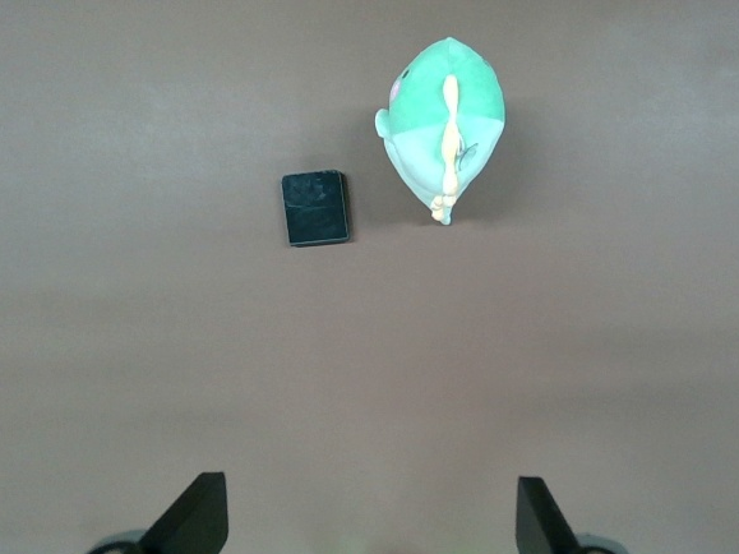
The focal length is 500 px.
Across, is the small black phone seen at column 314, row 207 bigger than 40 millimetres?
yes
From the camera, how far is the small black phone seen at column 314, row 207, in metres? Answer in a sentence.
The camera sees the small black phone seen at column 314, row 207 at a depth of 0.59 metres.
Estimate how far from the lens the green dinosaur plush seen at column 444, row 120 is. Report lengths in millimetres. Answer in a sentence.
In camera coordinates, the green dinosaur plush seen at column 444, row 120 has a depth of 402 millimetres.
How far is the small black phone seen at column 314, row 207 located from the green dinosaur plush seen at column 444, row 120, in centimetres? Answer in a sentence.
The actual distance between the small black phone seen at column 314, row 207 and the green dinosaur plush seen at column 444, row 120 is close to 24 centimetres.
